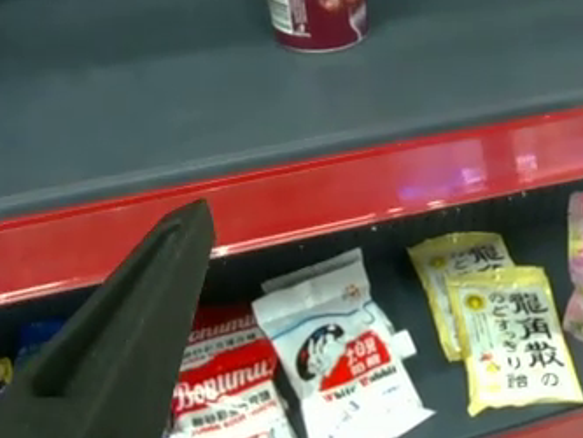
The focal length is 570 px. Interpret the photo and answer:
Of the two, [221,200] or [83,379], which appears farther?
[221,200]

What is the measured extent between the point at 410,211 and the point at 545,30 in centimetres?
17.6

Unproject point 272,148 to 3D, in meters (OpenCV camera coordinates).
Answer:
(-0.009, -0.037, 0.312)

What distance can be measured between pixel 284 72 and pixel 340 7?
56 mm

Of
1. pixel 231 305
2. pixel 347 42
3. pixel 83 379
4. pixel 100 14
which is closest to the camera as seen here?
pixel 83 379

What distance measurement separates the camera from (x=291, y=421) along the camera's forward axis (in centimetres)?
63.5

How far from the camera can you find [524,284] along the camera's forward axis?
69.2 cm

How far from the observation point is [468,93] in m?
0.325

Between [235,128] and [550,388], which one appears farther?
[550,388]

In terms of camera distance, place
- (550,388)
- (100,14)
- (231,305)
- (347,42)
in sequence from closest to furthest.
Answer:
1. (347,42)
2. (100,14)
3. (550,388)
4. (231,305)

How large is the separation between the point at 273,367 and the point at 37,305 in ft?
1.011

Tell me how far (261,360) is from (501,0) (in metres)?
0.440

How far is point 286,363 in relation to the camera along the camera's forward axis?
2.119ft

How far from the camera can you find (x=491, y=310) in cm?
66.8

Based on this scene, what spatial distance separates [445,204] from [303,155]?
84mm

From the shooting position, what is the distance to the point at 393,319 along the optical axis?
0.711 meters

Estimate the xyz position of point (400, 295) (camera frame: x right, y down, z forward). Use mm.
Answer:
(141, 100, 736)

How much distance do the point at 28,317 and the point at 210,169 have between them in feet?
1.797

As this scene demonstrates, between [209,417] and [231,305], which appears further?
[231,305]

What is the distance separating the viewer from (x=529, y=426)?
0.589m

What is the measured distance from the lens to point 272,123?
0.331 meters

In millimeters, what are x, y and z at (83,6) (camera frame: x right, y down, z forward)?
(-167, -173, 513)

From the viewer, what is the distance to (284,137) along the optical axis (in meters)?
0.317
